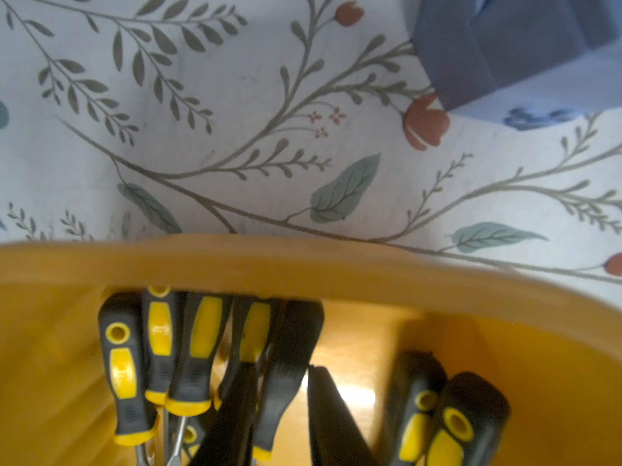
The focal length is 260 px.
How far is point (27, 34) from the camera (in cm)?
9.7
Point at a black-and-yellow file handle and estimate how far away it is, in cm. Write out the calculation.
Location: (119, 317)
Opposite edges: (106, 372), (145, 367)
Apparent size = √((145 − 106)² + (372 − 367)²) = 39 px
Actual size ≈ 1.4 cm
Depth = focal length × actual size ÷ apparent size = 260 × 1.4 ÷ 39 = 9.3 cm
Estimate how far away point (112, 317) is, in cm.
9.4
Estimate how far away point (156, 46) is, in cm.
9.3
